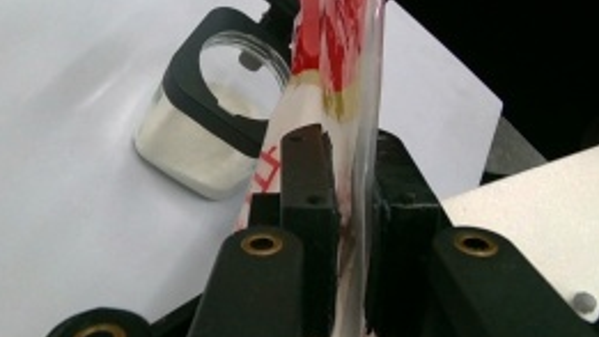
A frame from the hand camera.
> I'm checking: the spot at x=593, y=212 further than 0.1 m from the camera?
yes
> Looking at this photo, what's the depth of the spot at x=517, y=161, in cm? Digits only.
163.7
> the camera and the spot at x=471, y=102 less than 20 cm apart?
no
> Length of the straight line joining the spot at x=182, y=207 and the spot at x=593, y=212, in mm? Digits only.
224
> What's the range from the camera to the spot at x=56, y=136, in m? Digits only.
0.284
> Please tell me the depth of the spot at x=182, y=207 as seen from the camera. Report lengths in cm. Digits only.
30.6
